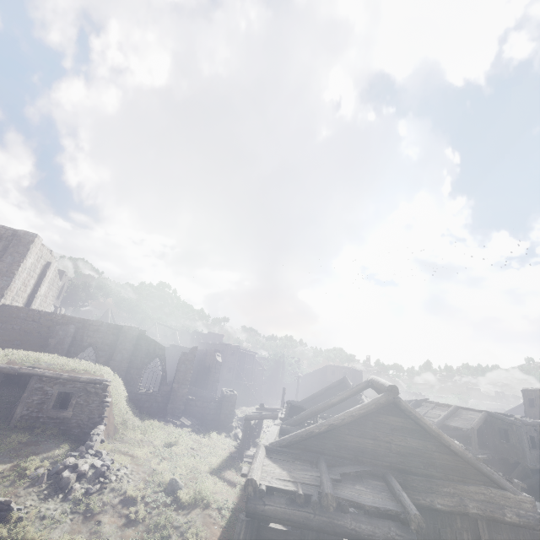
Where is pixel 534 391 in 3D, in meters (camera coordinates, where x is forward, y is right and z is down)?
(28.86, 28.27, 13.03)

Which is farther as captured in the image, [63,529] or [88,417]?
[88,417]

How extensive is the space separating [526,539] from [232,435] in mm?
20076

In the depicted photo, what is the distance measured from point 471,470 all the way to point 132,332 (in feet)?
77.6

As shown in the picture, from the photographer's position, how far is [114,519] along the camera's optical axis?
970 cm

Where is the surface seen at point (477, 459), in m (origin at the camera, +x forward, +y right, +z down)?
(9.20, 7.06, 6.46)

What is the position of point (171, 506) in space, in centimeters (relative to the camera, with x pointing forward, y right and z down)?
(1092, -398, 957)

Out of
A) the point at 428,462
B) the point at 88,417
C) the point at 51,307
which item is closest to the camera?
the point at 428,462

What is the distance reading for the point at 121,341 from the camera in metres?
23.0

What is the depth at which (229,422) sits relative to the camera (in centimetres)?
2477

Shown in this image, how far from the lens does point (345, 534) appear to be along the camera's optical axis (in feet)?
23.4

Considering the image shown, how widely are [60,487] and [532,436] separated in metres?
31.5

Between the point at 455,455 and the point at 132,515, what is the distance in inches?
464

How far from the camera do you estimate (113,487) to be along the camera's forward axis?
431 inches

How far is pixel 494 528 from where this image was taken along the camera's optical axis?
28.1 ft

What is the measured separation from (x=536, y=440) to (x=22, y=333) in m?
41.0

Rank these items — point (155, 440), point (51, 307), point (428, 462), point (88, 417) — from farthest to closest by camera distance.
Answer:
point (51, 307)
point (155, 440)
point (88, 417)
point (428, 462)

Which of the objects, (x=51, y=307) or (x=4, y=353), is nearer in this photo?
(x=4, y=353)

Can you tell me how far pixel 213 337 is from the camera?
210 ft

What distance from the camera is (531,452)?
2067 centimetres

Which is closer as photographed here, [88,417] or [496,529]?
[496,529]

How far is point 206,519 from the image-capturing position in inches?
416

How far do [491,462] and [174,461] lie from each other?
25.0 meters
